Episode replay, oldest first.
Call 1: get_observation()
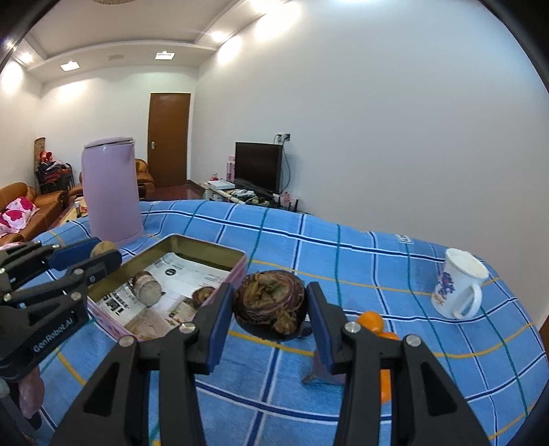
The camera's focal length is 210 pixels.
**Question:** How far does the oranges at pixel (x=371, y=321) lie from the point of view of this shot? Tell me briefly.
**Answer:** Roughly 22.0 cm.

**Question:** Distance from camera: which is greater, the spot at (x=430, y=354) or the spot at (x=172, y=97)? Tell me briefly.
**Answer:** Looks like the spot at (x=172, y=97).

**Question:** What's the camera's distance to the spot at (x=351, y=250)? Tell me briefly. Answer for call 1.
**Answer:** It's 37.9 cm away.

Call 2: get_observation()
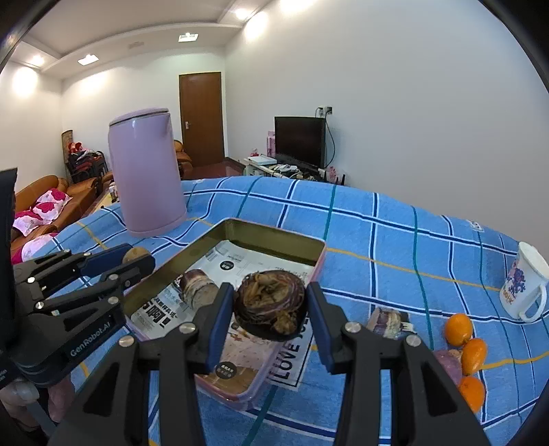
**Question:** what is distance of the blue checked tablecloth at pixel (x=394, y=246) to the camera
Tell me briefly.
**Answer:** Looks like 29.4 cm.

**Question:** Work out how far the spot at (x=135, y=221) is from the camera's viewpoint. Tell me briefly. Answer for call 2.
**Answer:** 33.6 cm.

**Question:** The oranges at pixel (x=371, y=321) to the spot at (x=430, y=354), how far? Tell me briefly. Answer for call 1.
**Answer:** Roughly 19.2 cm.

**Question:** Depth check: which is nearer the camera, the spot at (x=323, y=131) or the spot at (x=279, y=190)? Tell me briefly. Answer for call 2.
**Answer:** The spot at (x=279, y=190) is in front.

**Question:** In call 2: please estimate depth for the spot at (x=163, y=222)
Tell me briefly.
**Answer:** Around 35.5 cm.

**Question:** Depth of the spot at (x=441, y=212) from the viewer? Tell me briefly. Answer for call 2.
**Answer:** Around 96.0 cm.

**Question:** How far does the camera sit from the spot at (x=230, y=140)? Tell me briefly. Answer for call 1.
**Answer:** Approximately 260.8 cm.

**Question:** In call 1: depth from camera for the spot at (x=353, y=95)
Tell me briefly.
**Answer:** Estimated at 117.6 cm.

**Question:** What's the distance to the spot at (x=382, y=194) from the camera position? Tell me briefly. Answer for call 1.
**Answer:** Somewhere near 121.4 cm.

